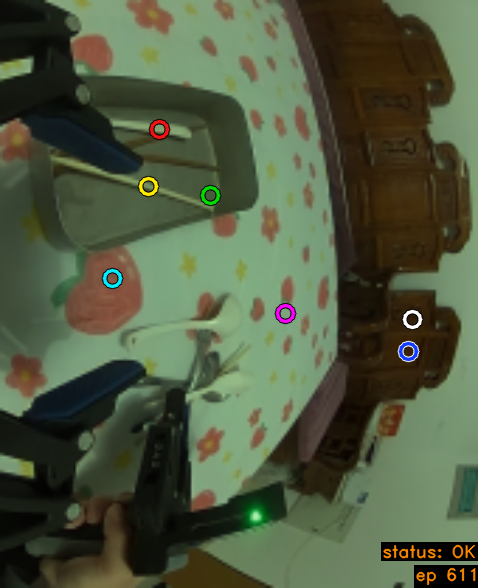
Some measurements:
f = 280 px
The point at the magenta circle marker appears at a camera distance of 48 cm.
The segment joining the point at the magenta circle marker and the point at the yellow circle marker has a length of 33 cm.
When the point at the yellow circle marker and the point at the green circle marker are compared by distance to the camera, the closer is the point at the yellow circle marker.
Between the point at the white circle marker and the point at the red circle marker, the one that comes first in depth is the point at the red circle marker.
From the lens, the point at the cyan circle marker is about 21 cm away.
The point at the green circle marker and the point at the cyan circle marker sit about 15 cm from each other.
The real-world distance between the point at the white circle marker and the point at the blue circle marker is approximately 19 cm.
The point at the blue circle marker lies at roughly 130 cm from the camera.
